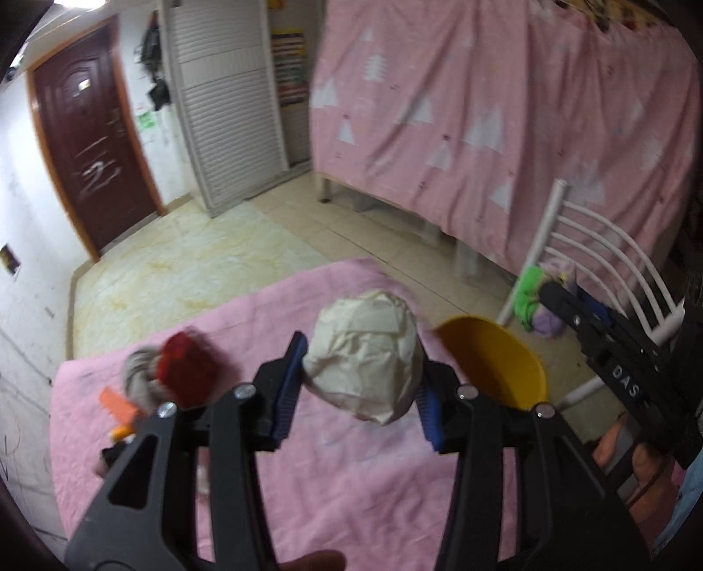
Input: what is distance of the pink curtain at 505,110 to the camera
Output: 83.0 cm from the camera.
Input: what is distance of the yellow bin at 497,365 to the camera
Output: 43.6 cm from the camera.
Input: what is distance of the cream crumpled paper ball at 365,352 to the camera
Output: 8.3 cm from the camera.
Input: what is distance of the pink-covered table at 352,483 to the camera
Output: 17.7 cm from the camera.
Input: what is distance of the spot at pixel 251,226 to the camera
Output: 177.1 cm from the camera.
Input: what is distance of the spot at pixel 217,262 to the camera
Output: 152.7 cm from the camera.
